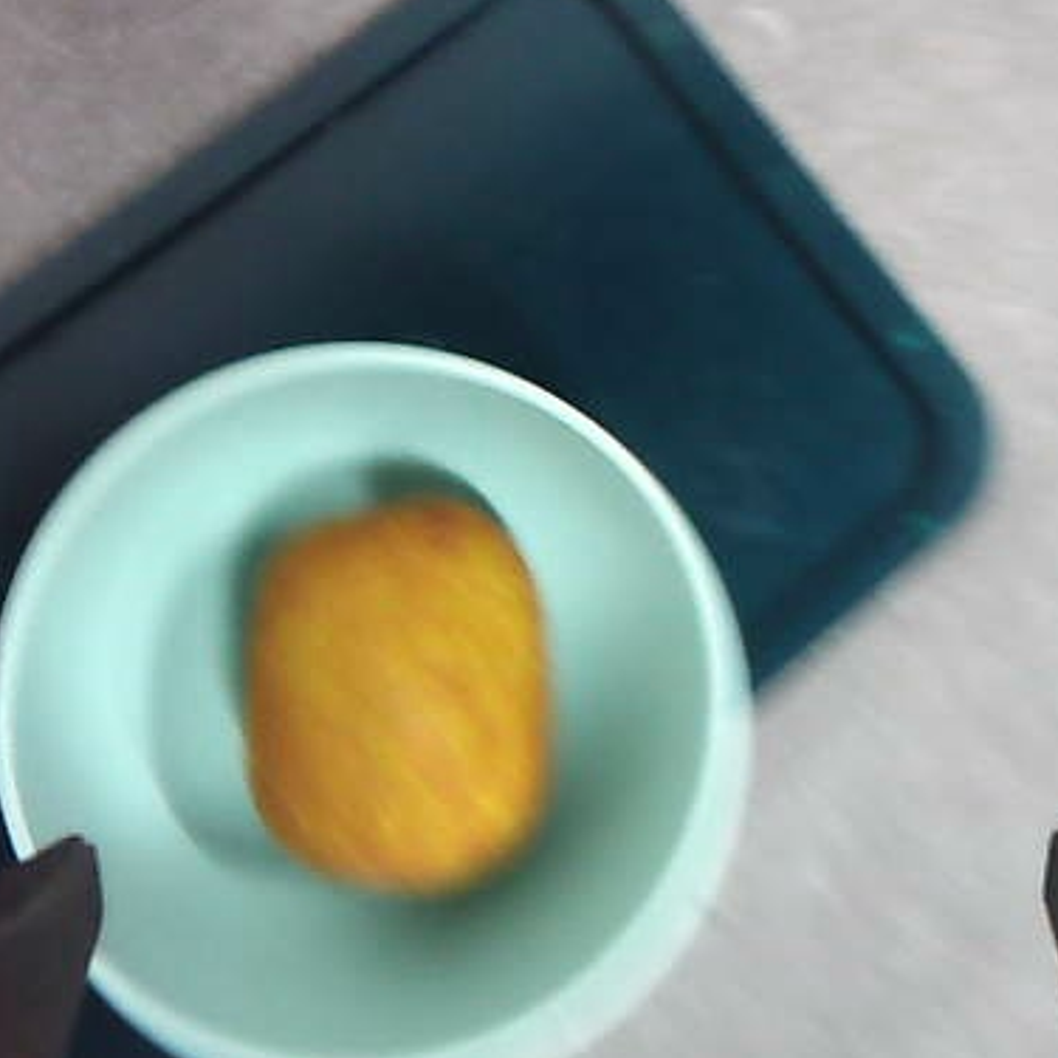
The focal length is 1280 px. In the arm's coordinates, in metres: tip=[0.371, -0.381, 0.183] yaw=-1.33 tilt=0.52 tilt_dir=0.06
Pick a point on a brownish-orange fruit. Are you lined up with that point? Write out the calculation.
Brownish-orange fruit: at (399, 712)
Where the gripper would land: (525, 811)
Error right in the image ≈ -0.023 m
Error up in the image ≈ 0.018 m
Image right, in the arm's axes = (cos(yaw), sin(yaw)) = (cos(-1.33), sin(-1.33)) = (0.238, -0.971)
Image up, in the arm's axes = (-sin(yaw), cos(yaw)) = (0.971, 0.238)
Move = error right × image right + error up × image up = -0.023 × (0.238, -0.971) + 0.018 × (0.971, 0.238) = (0.012, 0.027) m
Target = tip + move = (0.371, -0.381) + (0.012, 0.027) = (0.383, -0.354) m
Distance to move = √(0.012² + 0.027²) = 0.030 m
Lined up (within 0.02 m)? 0.030 ≥ 0.02, so no
